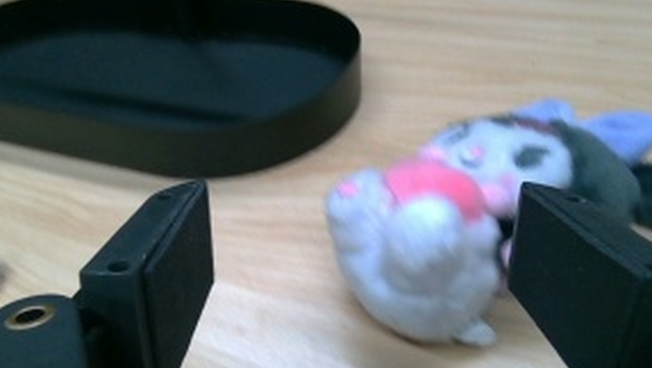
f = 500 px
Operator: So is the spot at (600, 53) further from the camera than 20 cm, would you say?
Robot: yes
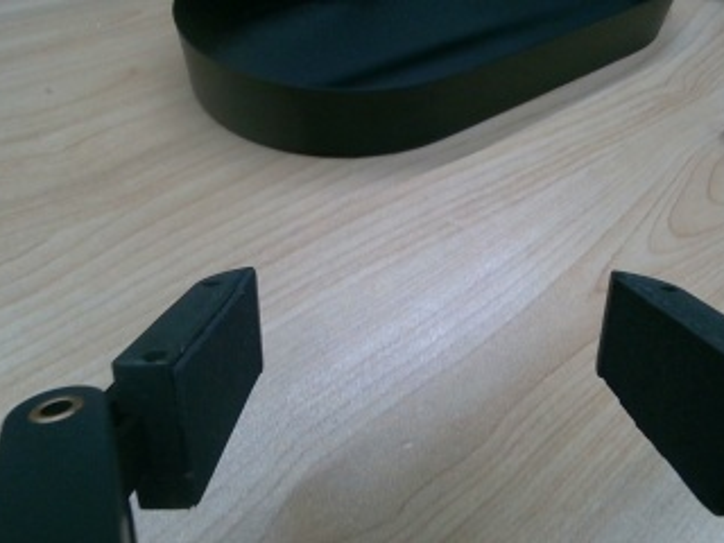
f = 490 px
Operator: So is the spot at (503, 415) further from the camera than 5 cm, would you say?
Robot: yes
